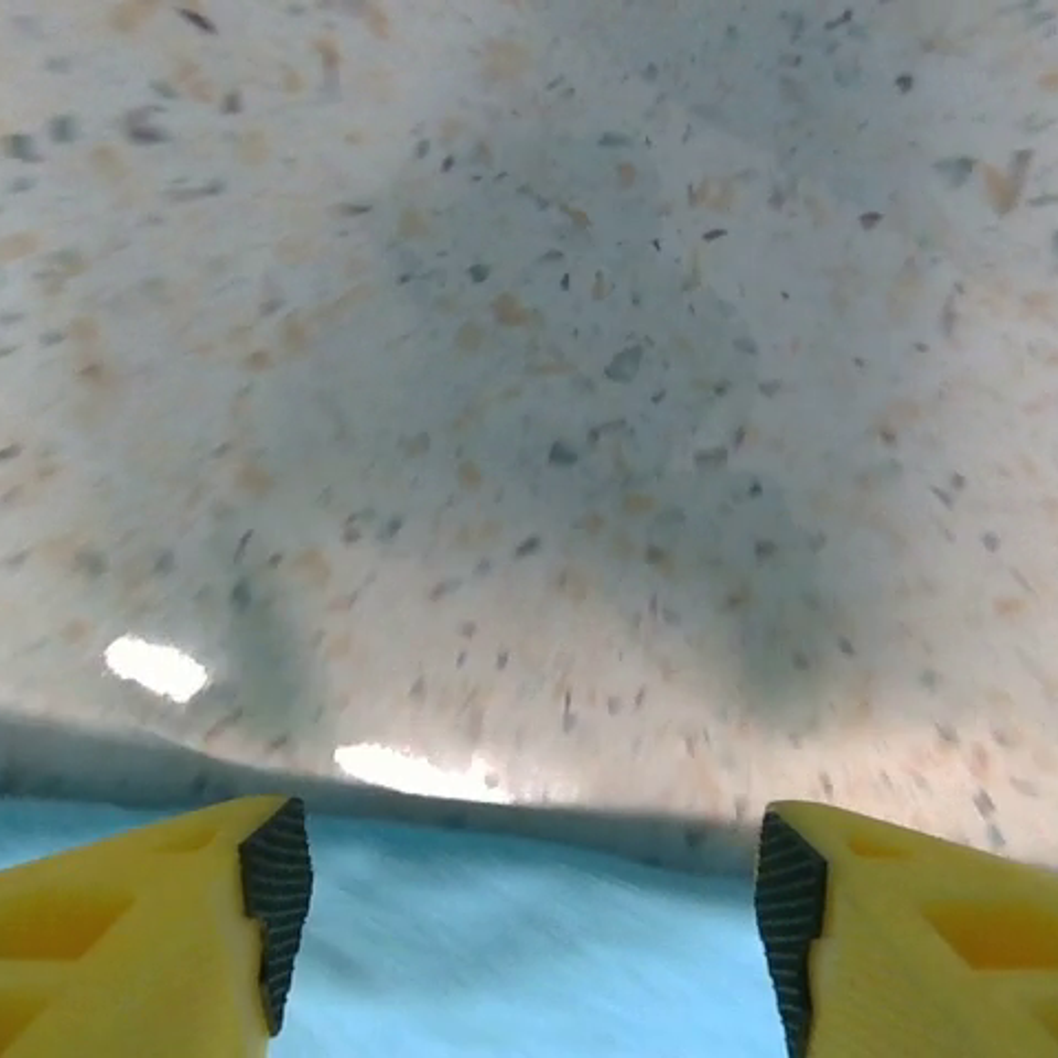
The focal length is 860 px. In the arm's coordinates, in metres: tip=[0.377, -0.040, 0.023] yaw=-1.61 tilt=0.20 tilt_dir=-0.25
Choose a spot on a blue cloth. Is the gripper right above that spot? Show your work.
Blue cloth: pixel (468, 946)
Spot straight below the gripper: (523, 775)
Error right in the picture ≈ -0.007 m
Error up in the picture ≈ -0.024 m
Picture right, in the arm's axes = (cos(yaw), sin(yaw)) = (cos(-1.61), sin(-1.61)) = (-0.039, -0.999)
Picture up, in the arm's axes = (-sin(yaw), cos(yaw)) = (0.999, -0.039)
Move = error right * picture right + error up * picture up = -0.007 * (-0.039, -0.999) + (-0.024) * (0.999, -0.039) = (-0.024, 0.008) m
Goal = tip + move = (0.377, -0.040) + (-0.024, 0.008) = (0.353, -0.032) m
Length of the move = sqrt((-0.024)^2 + 0.008^2) = 0.025 m
Lined up (within 0.02 m)? 0.025 >= 0.02, so no
